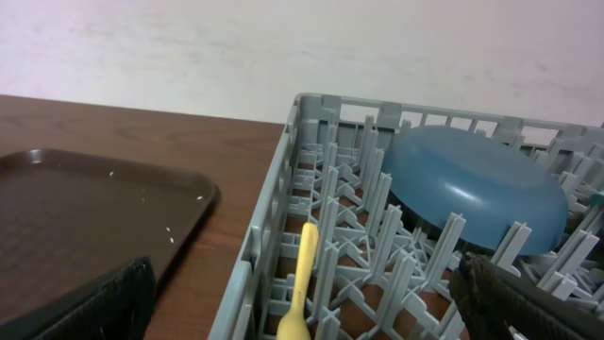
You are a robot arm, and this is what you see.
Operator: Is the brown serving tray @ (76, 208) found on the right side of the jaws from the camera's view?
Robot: no
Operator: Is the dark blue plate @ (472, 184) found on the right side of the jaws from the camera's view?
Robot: yes
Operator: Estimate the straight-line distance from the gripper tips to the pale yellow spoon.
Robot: about 0.182 m
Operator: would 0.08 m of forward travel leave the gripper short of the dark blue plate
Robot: yes
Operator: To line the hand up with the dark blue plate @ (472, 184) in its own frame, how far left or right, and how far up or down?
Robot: 0.162 m right, 0.062 m down
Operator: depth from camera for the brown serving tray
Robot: about 0.350 m
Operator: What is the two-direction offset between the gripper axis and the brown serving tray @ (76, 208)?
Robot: 0.258 m left, 0.116 m down
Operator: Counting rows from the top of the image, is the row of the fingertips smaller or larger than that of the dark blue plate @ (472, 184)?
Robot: larger
